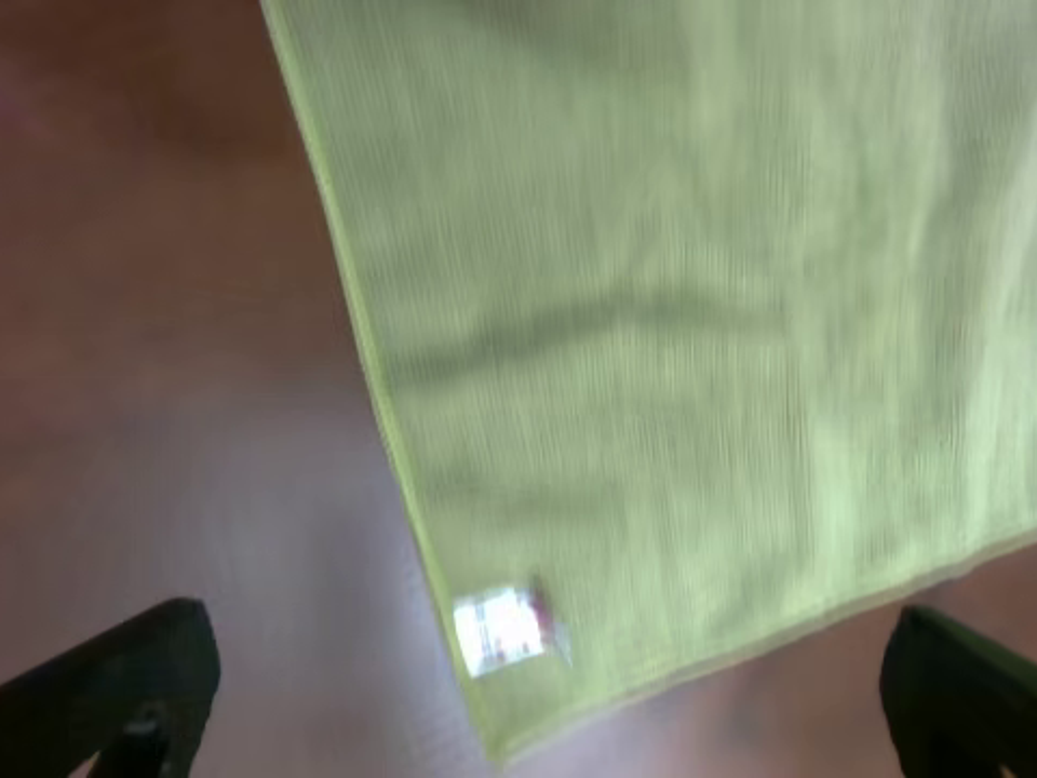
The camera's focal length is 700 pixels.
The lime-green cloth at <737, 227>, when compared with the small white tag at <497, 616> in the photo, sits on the right.
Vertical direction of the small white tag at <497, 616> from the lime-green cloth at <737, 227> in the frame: down
